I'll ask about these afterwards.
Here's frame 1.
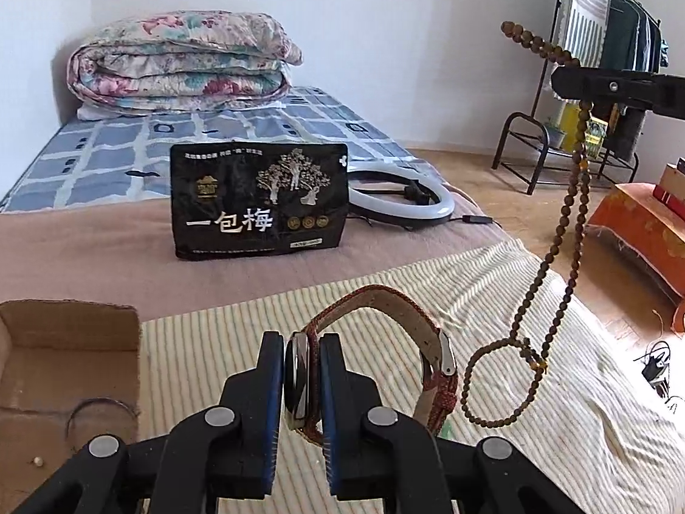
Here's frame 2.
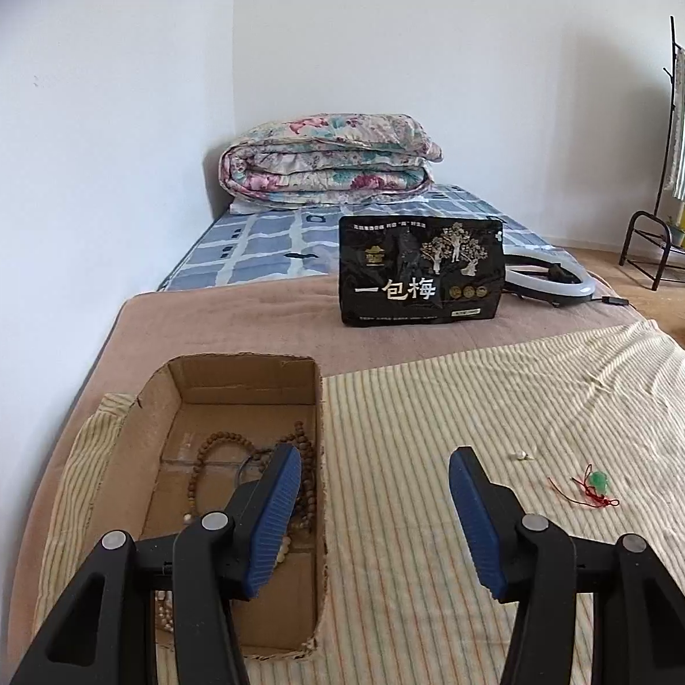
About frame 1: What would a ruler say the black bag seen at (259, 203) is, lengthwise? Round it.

23 cm

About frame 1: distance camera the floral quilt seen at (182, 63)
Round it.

101 cm

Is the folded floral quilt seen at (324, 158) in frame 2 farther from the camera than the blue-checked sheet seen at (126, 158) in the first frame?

yes

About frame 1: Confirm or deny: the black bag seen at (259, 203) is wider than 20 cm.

no

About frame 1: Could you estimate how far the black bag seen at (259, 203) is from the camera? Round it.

48 cm

